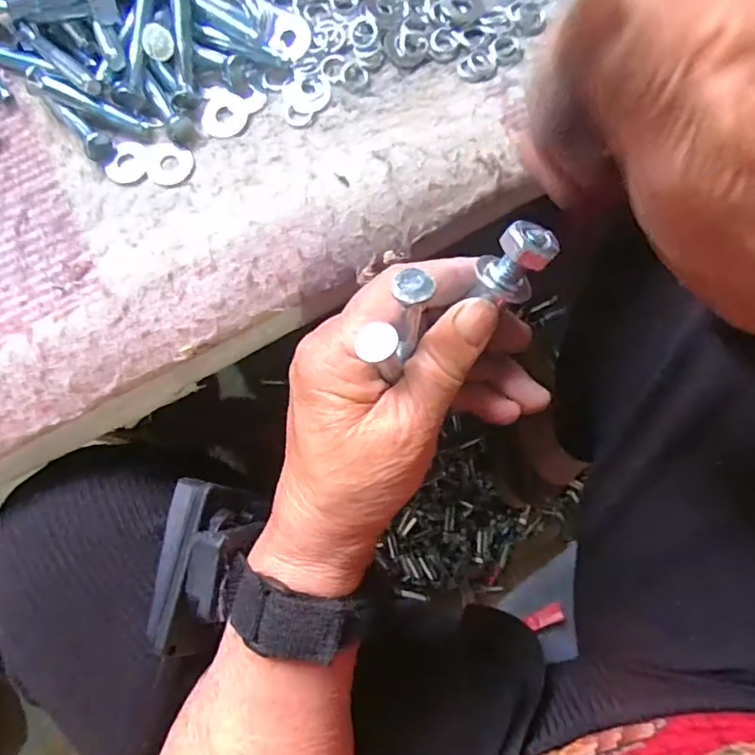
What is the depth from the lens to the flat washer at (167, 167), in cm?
24.8
